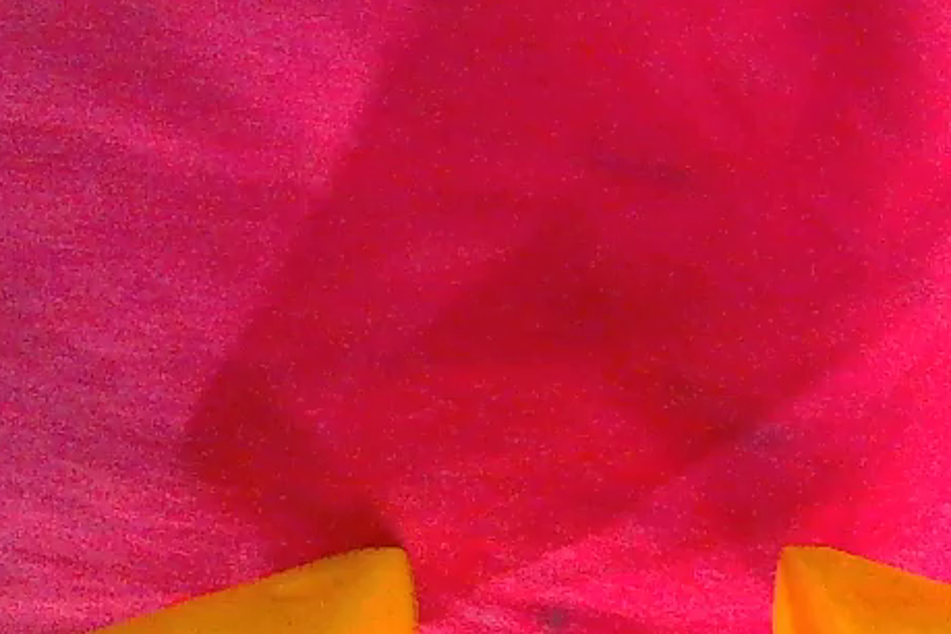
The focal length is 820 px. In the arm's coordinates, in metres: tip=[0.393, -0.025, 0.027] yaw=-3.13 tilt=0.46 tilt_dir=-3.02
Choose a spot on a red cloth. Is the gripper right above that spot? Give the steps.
Red cloth: pixel (599, 197)
Where the gripper would land: (587, 587)
Offset right in the image ~ 0.004 m
Offset up in the image ~ 0.046 m
Image right, in the arm's axes = (cos(yaw), sin(yaw)) = (cos(-3.13), sin(-3.13)) = (-1.000, -0.012)
Image up, in the arm's axes = (-sin(yaw), cos(yaw)) = (0.012, -1.000)
Move = offset right * image right + offset up * image up = 0.004 * (-1.000, -0.012) + 0.046 * (0.012, -1.000) = (-0.003, -0.046) m
New position = tip + move = (0.393, -0.025) + (-0.003, -0.046) = (0.390, -0.071) m
Length of the move = sqrt((-0.003)**2 + (-0.046)**2) = 0.046 m
Lined up (within 0.02 m)? 0.046 >= 0.02, so no
